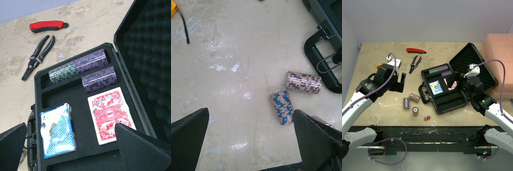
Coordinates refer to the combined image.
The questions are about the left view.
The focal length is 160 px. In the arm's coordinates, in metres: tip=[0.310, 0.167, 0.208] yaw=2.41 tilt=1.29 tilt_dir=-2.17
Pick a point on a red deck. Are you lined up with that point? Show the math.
Red deck: at (109, 114)
Going straight down, the gripper lands at: (106, 147)
Error right in the picture ≈ 0.015 m
Error up in the picture ≈ 0.052 m
Picture right, in the arm's axes = (cos(yaw), sin(yaw)) = (cos(2.41), sin(2.41)) = (-0.744, 0.668)
Picture up, in the arm's axes = (-sin(yaw), cos(yaw)) = (-0.668, -0.744)
Move = error right × picture right + error up × picture up = 0.015 × (-0.744, 0.668) + 0.052 × (-0.668, -0.744) = (-0.046, -0.029) m
New position = tip + move = (0.310, 0.167) + (-0.046, -0.029) = (0.264, 0.138) m
Length of the move = √((-0.046)² + (-0.029)²) = 0.054 m
Lined up (within 0.02 m)? 0.054 ≥ 0.02, so no
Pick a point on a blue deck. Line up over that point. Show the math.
Blue deck: at (57, 131)
Going straight down, the gripper lands at: (106, 147)
Error right in the picture ≈ -0.086 m
Error up in the picture ≈ 0.033 m
Picture right, in the arm's axes = (cos(yaw), sin(yaw)) = (cos(2.41), sin(2.41)) = (-0.744, 0.668)
Picture up, in the arm's axes = (-sin(yaw), cos(yaw)) = (-0.668, -0.744)
Move = error right × picture right + error up × picture up = -0.086 × (-0.744, 0.668) + 0.033 × (-0.668, -0.744) = (0.042, -0.082) m
New position = tip + move = (0.310, 0.167) + (0.042, -0.082) = (0.352, 0.085) m
Length of the move = √(0.042² + (-0.082)²) = 0.092 m
Lined up before moving (within 0.02 m)? 0.092 ≥ 0.02, so no
